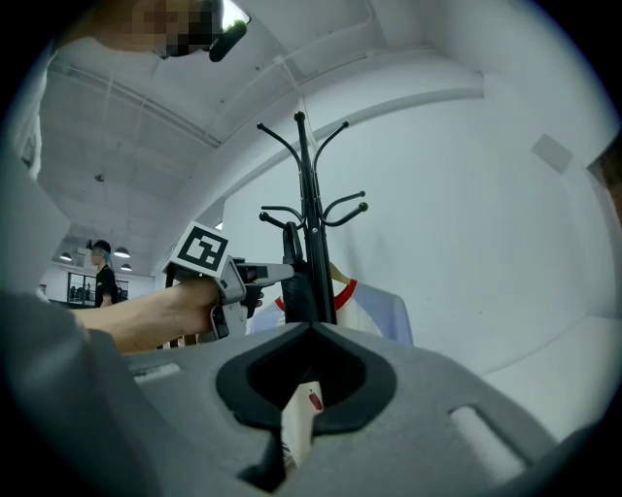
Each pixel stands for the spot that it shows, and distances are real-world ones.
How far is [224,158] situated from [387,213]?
225.0 centimetres

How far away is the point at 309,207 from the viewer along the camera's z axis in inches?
14.80

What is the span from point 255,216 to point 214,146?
2208 mm

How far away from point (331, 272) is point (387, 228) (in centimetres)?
35.1

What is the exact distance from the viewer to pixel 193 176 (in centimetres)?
248.9

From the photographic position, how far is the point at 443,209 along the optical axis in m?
0.47

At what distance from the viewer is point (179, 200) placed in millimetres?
2754

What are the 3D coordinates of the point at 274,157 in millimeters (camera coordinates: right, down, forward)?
(-297, -718, 1046)

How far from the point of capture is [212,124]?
5.346ft

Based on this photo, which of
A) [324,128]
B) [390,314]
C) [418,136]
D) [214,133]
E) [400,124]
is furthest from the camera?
[214,133]

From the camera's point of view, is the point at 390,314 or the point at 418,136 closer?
the point at 390,314

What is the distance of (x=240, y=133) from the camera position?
1.67m

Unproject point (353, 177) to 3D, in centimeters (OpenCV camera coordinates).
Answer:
(21.7, -37.0, 71.1)

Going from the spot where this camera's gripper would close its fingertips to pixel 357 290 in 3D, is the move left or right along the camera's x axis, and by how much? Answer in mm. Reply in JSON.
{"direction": "right", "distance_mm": 133}

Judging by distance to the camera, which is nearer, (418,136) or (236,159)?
(418,136)

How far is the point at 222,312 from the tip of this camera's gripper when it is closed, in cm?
12.4

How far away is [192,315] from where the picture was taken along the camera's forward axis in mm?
145

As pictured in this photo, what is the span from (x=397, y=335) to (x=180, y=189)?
474.0cm

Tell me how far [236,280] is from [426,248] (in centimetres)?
62.4

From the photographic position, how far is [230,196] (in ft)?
4.51

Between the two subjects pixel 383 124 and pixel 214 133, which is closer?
pixel 383 124

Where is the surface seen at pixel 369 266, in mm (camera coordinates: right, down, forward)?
(240, 78, 581)

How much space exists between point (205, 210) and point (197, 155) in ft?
5.63

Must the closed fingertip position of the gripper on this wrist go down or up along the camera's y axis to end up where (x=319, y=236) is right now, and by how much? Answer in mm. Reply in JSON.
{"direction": "up", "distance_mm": 81}

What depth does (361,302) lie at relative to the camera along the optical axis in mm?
379

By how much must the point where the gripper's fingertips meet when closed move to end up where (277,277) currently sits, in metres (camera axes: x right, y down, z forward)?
(-0.049, -0.004, 0.128)

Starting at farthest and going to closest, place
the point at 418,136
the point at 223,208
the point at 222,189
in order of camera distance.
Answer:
1. the point at 223,208
2. the point at 222,189
3. the point at 418,136
